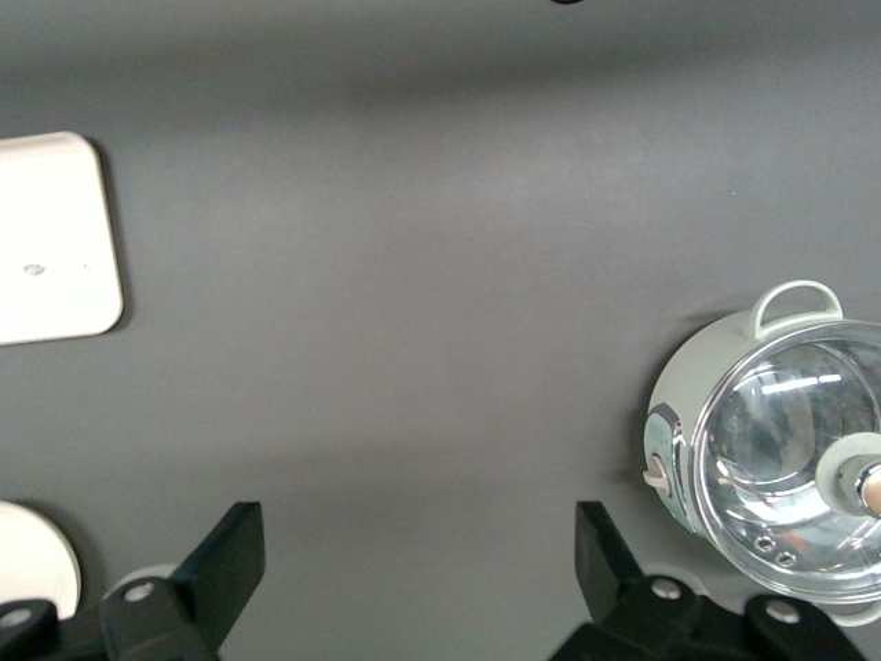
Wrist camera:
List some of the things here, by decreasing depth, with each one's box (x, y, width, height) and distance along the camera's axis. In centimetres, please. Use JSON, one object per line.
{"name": "white round plate", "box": [0, 501, 81, 119], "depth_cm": 64.3}
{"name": "white rectangular tray", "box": [0, 132, 123, 212], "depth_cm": 60.5}
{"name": "white electric cooking pot", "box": [644, 281, 237, 324], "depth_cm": 51.4}

